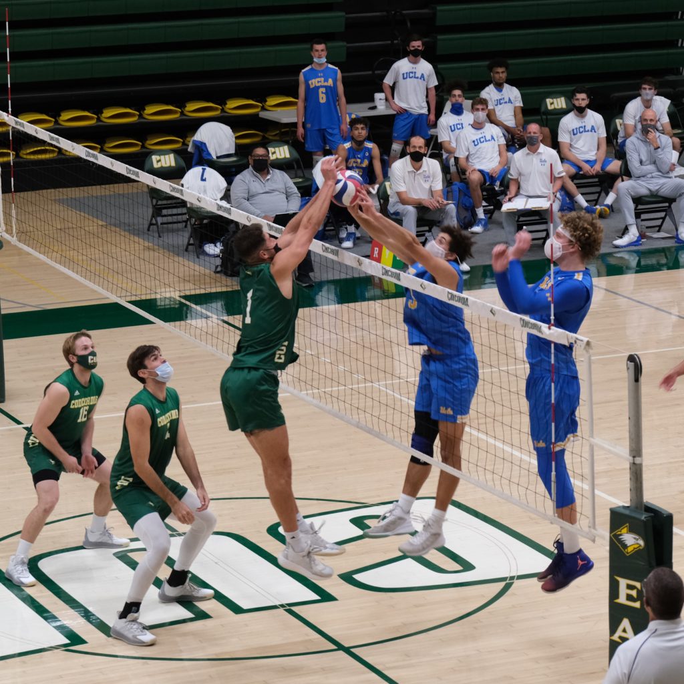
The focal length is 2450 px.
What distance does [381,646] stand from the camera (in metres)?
15.2

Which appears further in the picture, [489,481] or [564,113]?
[564,113]

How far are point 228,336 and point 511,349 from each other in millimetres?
3104

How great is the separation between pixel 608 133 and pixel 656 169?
38.6 feet

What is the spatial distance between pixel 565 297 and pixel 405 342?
42.4 feet

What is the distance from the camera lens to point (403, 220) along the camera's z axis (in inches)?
1284

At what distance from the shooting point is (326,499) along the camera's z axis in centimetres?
1929

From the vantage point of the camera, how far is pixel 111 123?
3961cm

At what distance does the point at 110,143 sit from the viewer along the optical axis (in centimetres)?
3982

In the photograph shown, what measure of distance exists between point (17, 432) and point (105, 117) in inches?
715

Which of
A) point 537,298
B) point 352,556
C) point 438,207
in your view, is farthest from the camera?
point 438,207

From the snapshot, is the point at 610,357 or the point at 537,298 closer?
the point at 537,298

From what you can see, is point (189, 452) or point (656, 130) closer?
point (189, 452)

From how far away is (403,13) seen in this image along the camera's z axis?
143 feet

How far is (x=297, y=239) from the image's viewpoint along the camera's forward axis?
1469 cm

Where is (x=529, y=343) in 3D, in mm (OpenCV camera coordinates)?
(1170, 10, 15292)

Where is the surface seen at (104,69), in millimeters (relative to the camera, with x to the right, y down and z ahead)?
(-3889, -4468, 40112)

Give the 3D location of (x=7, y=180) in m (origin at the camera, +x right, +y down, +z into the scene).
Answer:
(-5.41, -2.61, 39.64)

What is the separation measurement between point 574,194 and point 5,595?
1921cm

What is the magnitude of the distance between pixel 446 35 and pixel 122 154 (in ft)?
22.9

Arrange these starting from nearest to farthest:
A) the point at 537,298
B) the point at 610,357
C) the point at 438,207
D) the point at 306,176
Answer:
1. the point at 537,298
2. the point at 610,357
3. the point at 438,207
4. the point at 306,176

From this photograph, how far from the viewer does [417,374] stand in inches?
984

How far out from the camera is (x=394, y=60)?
142 ft
